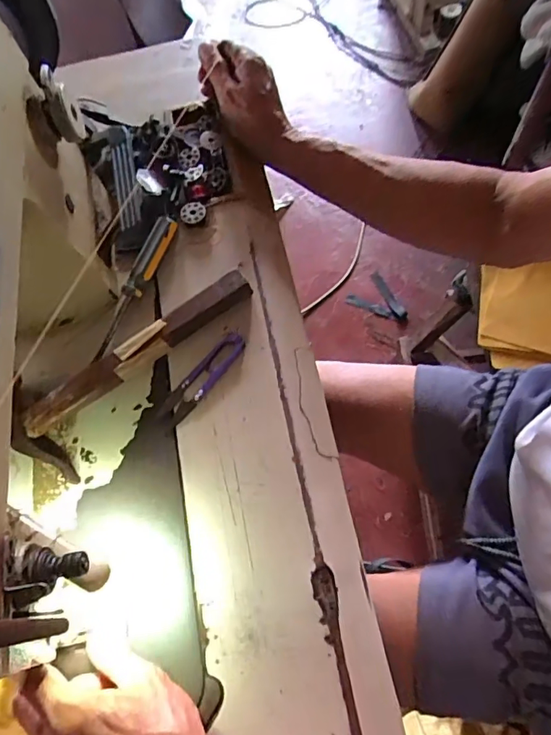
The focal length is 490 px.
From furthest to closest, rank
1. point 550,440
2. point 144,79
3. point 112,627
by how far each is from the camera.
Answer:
1. point 144,79
2. point 550,440
3. point 112,627

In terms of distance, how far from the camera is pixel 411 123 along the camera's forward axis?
1556 millimetres

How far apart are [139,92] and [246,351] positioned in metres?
0.34

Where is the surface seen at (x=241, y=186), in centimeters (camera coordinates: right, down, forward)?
(-3.5, -18.7, 50.9)

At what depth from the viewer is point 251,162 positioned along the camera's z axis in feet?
1.66

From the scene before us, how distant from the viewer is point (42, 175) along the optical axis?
373 millimetres

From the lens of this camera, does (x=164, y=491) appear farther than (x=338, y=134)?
No

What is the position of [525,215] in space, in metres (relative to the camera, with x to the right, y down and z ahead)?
(0.207, -0.125, 0.406)

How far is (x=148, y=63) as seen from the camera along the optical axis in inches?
23.58

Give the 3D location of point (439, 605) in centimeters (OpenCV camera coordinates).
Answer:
(16.3, 23.7, 49.0)

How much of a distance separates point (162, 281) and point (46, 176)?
13.5 centimetres

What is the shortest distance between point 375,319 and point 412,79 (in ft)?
3.45

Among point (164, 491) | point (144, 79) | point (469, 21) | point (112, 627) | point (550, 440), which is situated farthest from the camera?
point (469, 21)

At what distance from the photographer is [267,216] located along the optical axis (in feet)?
1.69

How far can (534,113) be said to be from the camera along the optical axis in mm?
894

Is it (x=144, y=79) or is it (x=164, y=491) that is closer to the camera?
(x=164, y=491)

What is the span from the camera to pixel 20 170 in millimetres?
333

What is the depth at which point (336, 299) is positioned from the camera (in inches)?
53.22

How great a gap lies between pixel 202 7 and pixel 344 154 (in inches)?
69.65

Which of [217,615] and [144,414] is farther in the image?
[144,414]

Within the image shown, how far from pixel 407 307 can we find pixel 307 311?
0.879ft

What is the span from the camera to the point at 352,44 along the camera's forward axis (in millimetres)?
1779

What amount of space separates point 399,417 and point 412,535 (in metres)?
0.62
